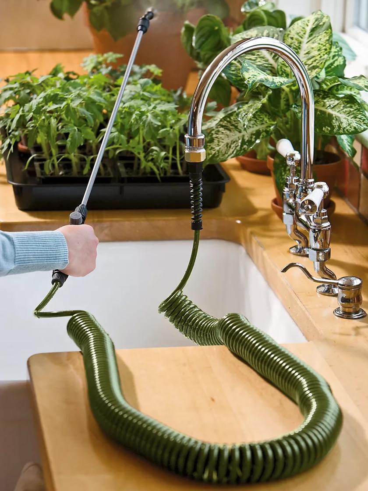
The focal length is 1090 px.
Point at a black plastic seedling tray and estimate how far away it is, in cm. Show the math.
Position in the image: (110, 191)
Edges: (8, 181), (224, 191)
Span in the image = √((224 − 8)² + (191 − 181)²) = 216 px
True span ≈ 44.6 cm
Depth = focal length × true span ÷ span in the image = 1090 × 44.6 ÷ 216 = 225.1 cm
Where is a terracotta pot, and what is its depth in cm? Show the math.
Position in the image: (154, 45)
Edges: (92, 35), (193, 61)
Span in the image = √((193 − 92)² + (61 − 35)²) = 104 px
True span ≈ 28.3 cm
Depth = focal length × true span ÷ span in the image = 1090 × 28.3 ÷ 104 = 296.6 cm
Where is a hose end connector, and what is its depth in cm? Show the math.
Position in the image: (196, 193)
Edges: (195, 162), (196, 229)
Span in the image = √((196 − 195)² + (229 − 162)²) = 67 px
True span ≈ 10.8 cm
Depth = focal length × true span ÷ span in the image = 1090 × 10.8 ÷ 67 = 175.7 cm
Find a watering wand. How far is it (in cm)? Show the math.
Position in the image: (82, 207)
Edges: (53, 283), (149, 8)
Span in the image = √((149 − 53)² + (283 − 8)²) = 291 px
True span ≈ 49.3 cm
Depth = focal length × true span ÷ span in the image = 1090 × 49.3 ÷ 291 = 184.7 cm
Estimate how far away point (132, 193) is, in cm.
224.9
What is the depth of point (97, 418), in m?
1.500
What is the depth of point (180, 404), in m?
1.564
